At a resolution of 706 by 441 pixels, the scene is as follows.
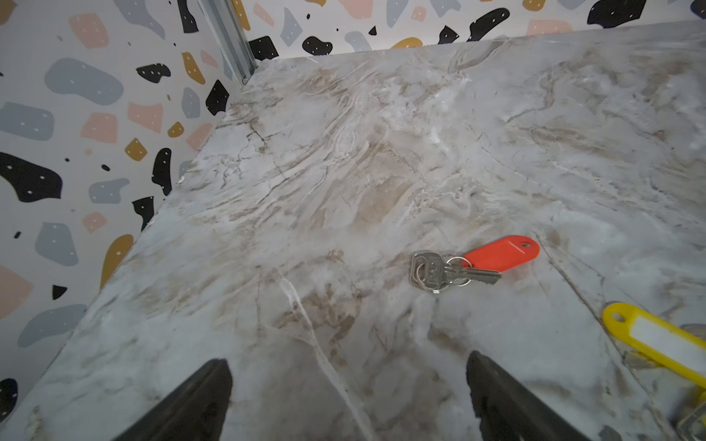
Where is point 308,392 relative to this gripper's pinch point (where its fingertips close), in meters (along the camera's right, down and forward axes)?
(-0.023, 0.036, 0.045)

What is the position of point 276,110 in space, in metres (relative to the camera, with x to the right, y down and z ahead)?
(-0.092, -0.140, 0.314)

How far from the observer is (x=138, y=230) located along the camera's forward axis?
0.958 ft

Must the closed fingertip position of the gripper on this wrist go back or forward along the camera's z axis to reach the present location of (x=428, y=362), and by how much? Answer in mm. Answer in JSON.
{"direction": "forward", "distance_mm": 44}

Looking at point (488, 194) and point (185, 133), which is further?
point (185, 133)

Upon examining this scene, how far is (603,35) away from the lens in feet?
0.966

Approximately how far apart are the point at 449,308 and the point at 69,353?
0.867ft

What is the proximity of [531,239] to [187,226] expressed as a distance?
0.279 metres

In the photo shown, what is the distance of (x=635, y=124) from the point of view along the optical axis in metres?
0.211

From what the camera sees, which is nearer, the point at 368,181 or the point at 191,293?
the point at 191,293

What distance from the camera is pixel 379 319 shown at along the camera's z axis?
0.157 m

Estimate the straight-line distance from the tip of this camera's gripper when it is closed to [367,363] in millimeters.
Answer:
55

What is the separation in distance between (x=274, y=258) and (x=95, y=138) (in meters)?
0.230

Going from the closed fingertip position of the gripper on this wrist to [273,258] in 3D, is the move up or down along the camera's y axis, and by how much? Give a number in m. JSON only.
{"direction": "up", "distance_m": 0.029}

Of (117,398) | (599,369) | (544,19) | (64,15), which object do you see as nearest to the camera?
(599,369)

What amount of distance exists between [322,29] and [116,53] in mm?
255

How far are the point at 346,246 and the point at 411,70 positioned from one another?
25.4 cm

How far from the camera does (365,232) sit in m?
0.194

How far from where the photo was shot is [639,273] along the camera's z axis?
148 mm

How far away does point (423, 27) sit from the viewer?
346 mm

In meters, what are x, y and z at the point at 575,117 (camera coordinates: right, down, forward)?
(0.206, -0.096, 0.227)

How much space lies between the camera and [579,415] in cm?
11.8

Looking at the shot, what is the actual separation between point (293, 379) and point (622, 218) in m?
0.237

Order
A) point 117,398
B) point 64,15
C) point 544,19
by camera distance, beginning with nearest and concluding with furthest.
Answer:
point 117,398 < point 64,15 < point 544,19

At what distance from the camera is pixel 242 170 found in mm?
258

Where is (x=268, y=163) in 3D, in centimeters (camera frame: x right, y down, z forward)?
(-8.4, -6.4, 25.8)

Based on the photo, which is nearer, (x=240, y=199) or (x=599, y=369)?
(x=599, y=369)
